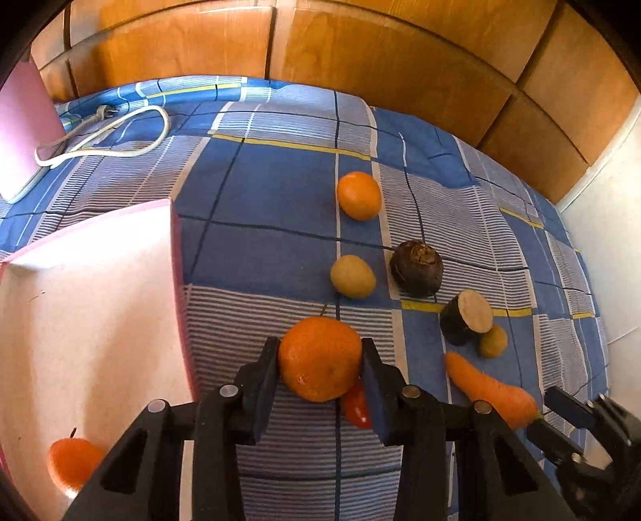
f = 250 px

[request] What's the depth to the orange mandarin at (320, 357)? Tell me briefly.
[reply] Estimated at 101mm.
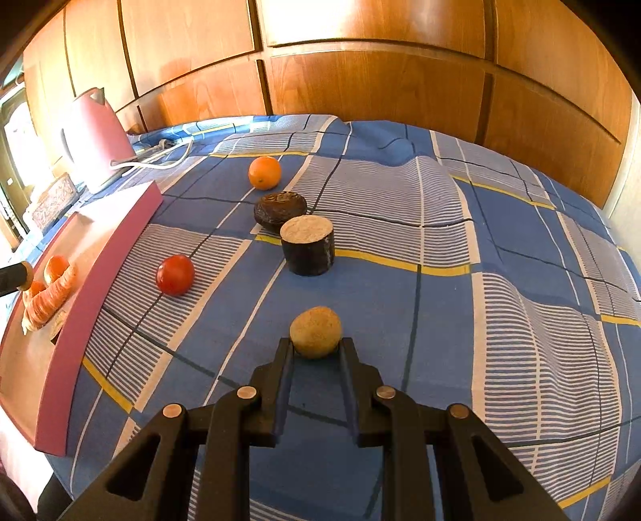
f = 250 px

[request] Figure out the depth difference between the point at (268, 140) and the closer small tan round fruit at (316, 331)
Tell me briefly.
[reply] Just about 200mm.
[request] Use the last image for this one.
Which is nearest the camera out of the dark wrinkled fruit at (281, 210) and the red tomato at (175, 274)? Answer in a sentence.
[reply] The red tomato sits closer.
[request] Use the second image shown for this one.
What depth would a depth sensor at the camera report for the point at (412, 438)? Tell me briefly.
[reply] Approximately 56mm.
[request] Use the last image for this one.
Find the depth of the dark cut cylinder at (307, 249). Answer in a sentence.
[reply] The dark cut cylinder at (307, 249) sits about 149mm away.
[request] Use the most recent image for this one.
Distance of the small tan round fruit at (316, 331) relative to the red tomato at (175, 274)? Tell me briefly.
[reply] approx 105mm
